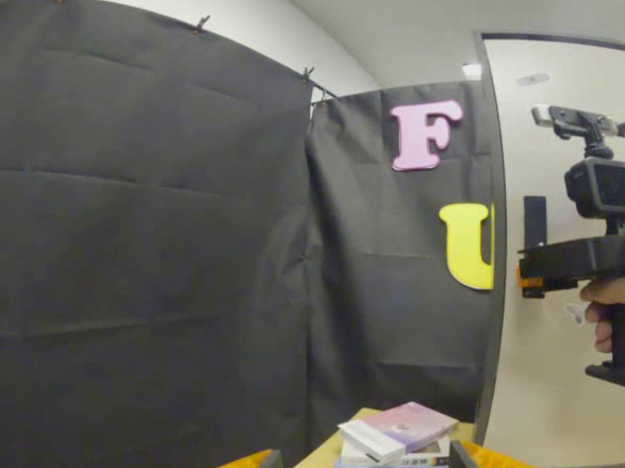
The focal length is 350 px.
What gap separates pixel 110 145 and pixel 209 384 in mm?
821

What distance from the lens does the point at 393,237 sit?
46.17 inches

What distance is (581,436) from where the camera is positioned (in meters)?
0.321

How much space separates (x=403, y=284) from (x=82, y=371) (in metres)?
1.014

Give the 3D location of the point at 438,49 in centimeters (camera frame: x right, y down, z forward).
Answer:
(95.1, -177.1, 229.1)

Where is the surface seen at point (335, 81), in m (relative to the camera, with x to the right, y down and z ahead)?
(0.131, -1.244, 2.211)

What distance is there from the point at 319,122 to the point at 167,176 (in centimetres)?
78.9

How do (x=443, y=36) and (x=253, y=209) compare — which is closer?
(x=253, y=209)

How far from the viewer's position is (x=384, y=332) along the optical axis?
109.0 cm

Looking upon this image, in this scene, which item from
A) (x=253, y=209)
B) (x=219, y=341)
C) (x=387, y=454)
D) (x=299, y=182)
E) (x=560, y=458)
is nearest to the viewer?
(x=560, y=458)

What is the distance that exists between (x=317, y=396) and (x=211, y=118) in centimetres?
119.8

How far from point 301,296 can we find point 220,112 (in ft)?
2.605

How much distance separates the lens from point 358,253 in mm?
1197

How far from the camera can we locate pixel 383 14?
194.6 centimetres

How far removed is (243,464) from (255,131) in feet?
3.980

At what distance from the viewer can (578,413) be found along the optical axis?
0.334m

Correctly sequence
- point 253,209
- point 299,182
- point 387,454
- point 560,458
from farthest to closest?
1. point 299,182
2. point 253,209
3. point 387,454
4. point 560,458

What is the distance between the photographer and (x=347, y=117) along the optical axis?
1.389 m

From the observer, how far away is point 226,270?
102.7 centimetres

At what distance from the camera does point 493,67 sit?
45.4cm

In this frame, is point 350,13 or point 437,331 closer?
point 437,331

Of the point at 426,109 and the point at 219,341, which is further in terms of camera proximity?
the point at 426,109

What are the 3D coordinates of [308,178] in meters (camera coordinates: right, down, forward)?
(-0.021, -0.265, 1.402)
